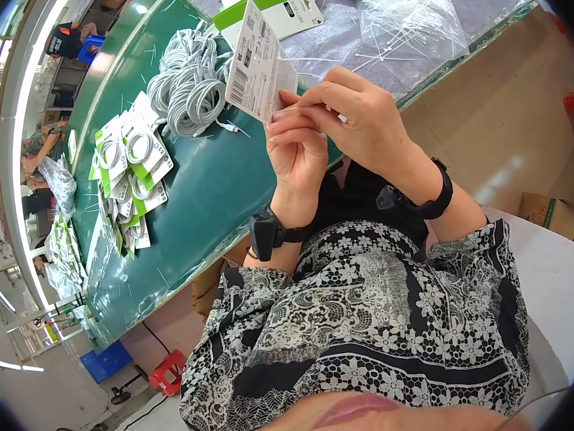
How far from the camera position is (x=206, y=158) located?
1.393ft

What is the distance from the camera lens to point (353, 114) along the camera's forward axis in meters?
0.162

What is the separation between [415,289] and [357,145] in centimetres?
16.1

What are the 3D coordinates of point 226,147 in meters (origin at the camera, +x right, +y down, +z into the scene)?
(-0.117, -0.133, 0.406)

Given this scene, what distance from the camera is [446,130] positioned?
0.809 m

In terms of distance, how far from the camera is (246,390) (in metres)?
0.167

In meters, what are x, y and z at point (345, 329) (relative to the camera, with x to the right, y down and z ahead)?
(0.064, 0.123, 0.211)

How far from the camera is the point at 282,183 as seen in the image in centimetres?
29.0

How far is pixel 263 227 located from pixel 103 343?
7.062 feet

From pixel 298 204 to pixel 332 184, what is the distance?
42.0cm

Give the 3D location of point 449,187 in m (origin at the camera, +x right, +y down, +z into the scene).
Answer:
(0.186, -0.030, 0.200)

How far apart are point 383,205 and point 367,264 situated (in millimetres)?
79

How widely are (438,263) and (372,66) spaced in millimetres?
328

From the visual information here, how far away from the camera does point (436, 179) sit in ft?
0.641

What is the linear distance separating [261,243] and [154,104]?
1.172 ft

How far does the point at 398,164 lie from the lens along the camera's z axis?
0.610ft

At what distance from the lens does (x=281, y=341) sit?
0.690 feet

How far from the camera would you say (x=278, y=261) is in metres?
0.362
